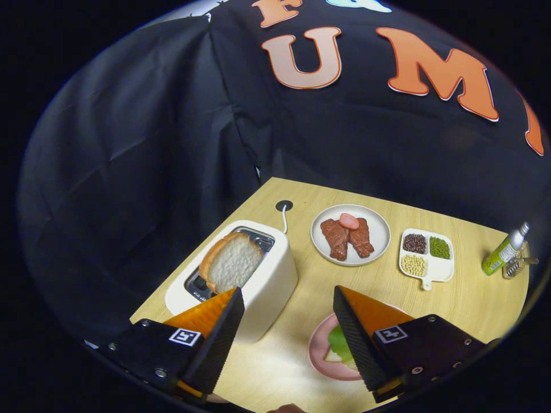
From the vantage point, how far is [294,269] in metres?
0.313

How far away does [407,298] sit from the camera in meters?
0.270

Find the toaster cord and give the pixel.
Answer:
(284, 217)

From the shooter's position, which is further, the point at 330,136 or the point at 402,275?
the point at 330,136

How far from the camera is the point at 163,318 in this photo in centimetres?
31.8

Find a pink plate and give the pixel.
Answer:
(321, 355)

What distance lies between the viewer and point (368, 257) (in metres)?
0.376

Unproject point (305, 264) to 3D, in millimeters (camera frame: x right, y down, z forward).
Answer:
(67, 152, 405)

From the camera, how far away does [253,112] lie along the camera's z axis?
80.1 centimetres

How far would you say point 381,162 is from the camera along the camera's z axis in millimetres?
551

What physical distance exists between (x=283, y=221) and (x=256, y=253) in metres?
0.292

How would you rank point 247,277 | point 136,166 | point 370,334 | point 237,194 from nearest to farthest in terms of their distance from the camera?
point 370,334
point 247,277
point 136,166
point 237,194

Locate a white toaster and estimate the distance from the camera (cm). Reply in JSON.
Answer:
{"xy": [267, 281], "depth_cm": 22.2}

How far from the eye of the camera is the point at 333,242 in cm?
41.5

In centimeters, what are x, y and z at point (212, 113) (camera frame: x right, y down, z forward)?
(-32.1, -52.7, 79.1)

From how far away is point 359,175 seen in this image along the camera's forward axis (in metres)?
0.650

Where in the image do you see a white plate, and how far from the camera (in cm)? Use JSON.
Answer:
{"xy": [375, 248], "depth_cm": 38.9}

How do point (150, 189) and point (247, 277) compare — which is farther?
point (150, 189)

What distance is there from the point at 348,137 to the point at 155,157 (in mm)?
792

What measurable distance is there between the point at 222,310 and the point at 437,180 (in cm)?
66.6

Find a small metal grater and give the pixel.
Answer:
(518,265)

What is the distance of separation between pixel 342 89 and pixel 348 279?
0.635 metres
